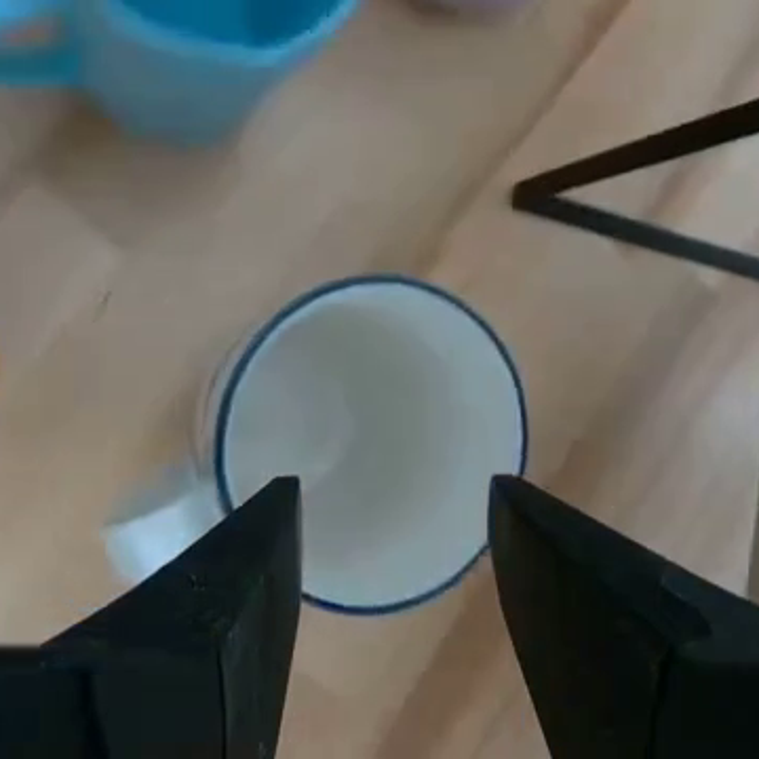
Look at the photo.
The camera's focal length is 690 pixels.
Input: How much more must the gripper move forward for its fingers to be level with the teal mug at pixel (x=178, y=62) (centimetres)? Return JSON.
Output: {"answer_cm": 9}
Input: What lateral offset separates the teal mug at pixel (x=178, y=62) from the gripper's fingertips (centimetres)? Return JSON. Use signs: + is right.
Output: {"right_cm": -5}
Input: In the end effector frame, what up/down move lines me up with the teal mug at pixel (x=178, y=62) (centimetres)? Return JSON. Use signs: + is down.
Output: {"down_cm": -7}
